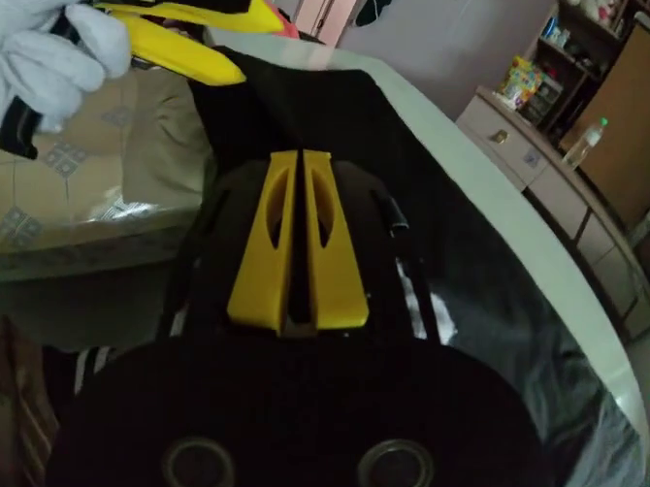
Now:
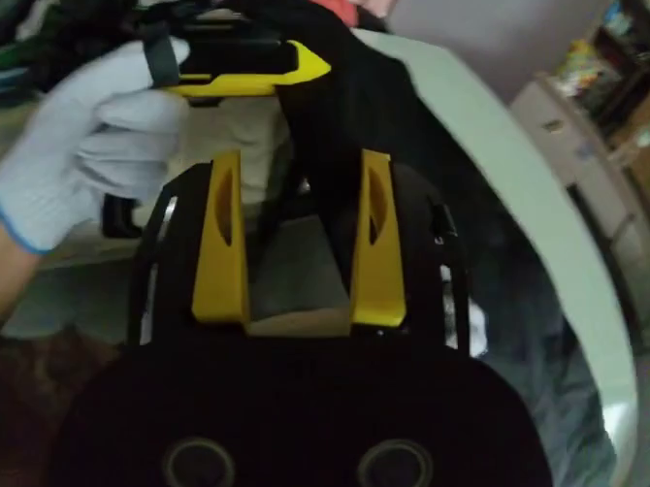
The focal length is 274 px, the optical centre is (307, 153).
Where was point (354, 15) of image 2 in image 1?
[304, 38]
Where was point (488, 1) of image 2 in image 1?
[431, 30]
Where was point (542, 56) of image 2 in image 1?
[485, 77]
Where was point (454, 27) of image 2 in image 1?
[400, 57]
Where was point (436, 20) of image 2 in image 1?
[382, 52]
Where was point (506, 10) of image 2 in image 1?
[449, 37]
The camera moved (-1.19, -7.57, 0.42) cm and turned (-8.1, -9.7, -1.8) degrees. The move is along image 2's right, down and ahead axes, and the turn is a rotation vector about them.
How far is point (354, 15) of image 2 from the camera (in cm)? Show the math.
Same point in image 1: (304, 38)
Lens distortion: too large to triangulate
Estimated depth ≈ 102.1 cm
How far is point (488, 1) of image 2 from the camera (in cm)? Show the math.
Same point in image 1: (431, 30)
Lens distortion: too large to triangulate
Estimated depth ≈ 161.2 cm
